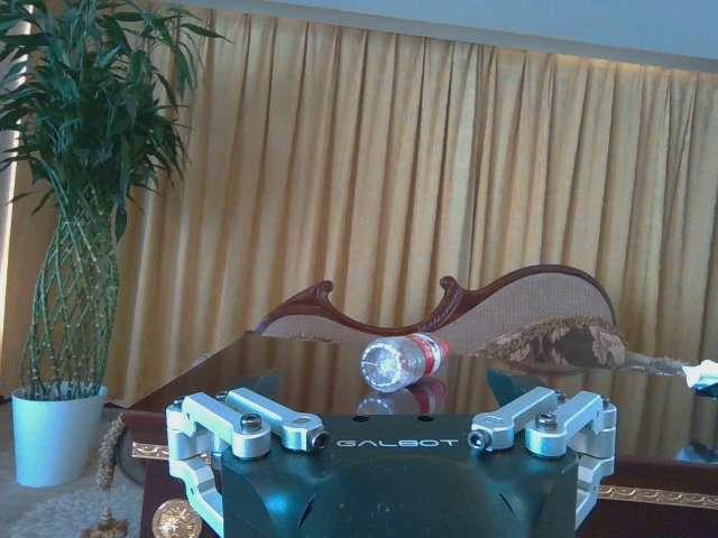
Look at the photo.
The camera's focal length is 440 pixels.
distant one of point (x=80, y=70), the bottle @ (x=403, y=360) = point (x=80, y=70)
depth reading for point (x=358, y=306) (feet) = 8
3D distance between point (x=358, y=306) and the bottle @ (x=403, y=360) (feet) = 7
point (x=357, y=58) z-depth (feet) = 8
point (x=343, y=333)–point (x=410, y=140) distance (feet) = 4
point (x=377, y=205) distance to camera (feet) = 8
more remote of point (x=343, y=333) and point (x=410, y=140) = point (x=410, y=140)
